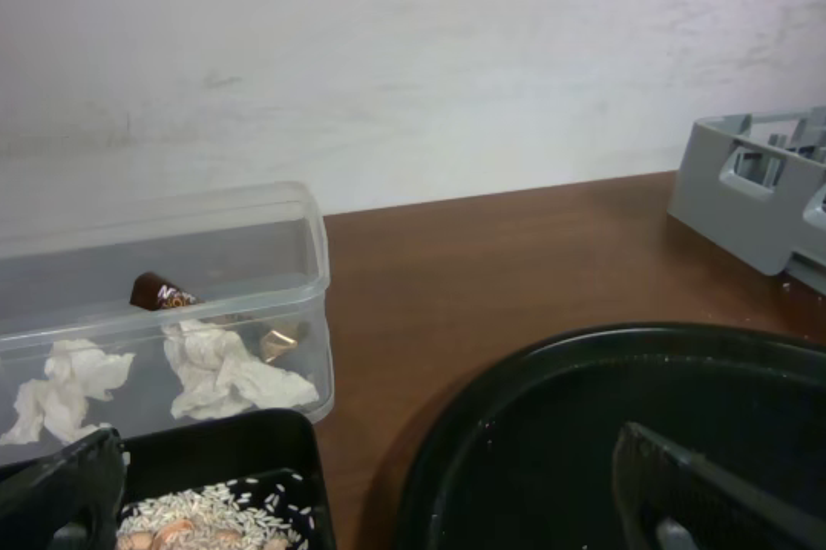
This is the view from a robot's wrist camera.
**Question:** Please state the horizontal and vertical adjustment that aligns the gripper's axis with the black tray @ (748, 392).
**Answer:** right 247 millimetres; down 139 millimetres

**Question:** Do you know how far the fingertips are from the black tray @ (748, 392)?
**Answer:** 340 millimetres

